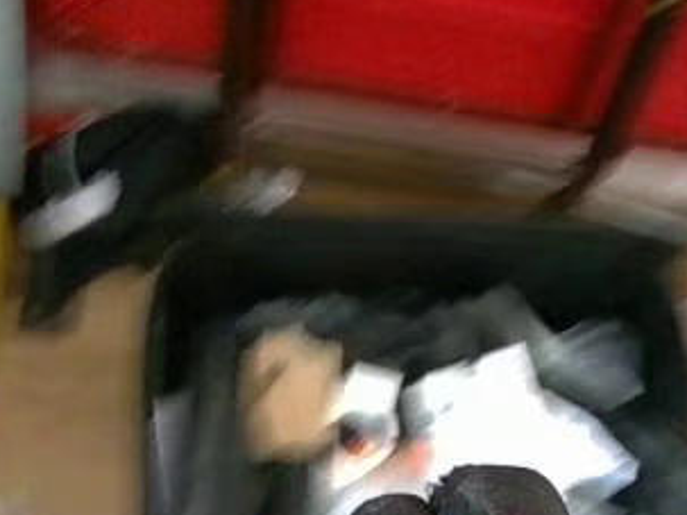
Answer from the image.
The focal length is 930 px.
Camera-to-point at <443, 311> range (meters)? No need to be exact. 0.82 meters
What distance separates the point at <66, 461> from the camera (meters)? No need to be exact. 0.92 meters
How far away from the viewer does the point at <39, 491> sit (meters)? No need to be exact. 0.90 meters
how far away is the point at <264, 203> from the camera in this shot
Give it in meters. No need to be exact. 1.14 meters
